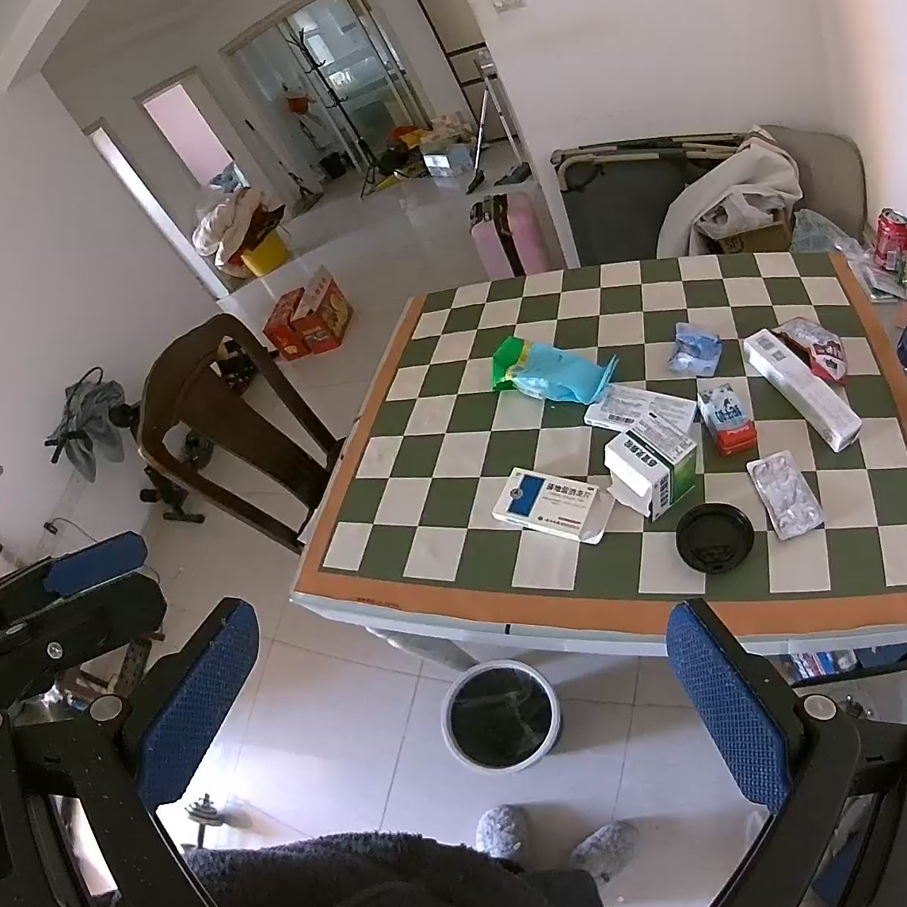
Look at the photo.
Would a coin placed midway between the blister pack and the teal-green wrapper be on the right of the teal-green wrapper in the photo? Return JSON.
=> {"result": "yes"}
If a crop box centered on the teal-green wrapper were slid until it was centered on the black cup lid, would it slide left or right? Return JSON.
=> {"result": "right"}
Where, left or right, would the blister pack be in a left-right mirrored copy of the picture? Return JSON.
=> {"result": "left"}
